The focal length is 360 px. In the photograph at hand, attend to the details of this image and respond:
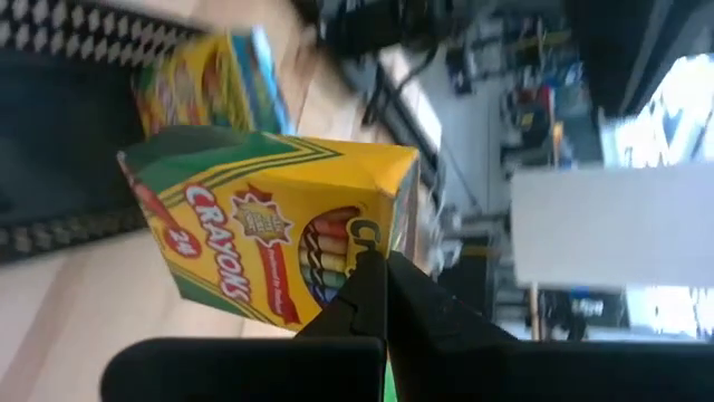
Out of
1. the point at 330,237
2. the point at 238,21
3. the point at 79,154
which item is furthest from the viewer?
the point at 238,21

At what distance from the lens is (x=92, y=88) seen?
210mm

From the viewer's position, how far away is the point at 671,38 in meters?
0.164

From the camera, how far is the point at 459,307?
0.071m

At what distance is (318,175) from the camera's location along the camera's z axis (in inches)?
4.12

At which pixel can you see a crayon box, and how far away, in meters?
(279, 223), 0.114 meters

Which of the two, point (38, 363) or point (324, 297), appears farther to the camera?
point (38, 363)

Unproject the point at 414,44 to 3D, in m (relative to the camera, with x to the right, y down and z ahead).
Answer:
(0.065, -0.175, 0.396)

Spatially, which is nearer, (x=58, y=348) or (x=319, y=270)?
(x=319, y=270)

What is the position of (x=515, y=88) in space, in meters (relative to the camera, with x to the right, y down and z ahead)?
(1.984, -1.414, 4.443)

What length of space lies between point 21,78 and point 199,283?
149 mm

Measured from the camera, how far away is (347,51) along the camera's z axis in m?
0.430

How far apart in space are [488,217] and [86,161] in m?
3.710

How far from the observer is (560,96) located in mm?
4297

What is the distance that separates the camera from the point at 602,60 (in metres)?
0.163

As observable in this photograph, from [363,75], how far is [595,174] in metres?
0.313

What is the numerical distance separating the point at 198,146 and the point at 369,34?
13.37 inches

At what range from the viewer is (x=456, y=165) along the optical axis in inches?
151.51
